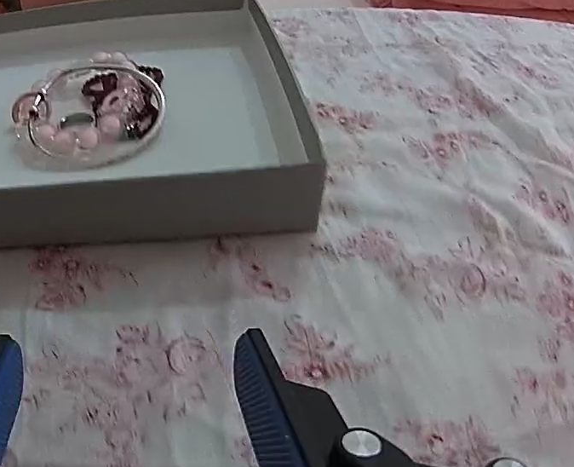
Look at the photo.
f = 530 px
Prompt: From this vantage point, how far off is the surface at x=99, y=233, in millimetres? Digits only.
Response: 198

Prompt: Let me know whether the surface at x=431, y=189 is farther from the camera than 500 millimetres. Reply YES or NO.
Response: NO

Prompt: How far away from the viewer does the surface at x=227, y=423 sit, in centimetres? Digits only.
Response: 15.6

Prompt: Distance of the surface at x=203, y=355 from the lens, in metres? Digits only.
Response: 0.172

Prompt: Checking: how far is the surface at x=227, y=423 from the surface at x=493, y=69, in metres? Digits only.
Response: 0.308

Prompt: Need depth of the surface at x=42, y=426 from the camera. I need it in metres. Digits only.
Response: 0.145

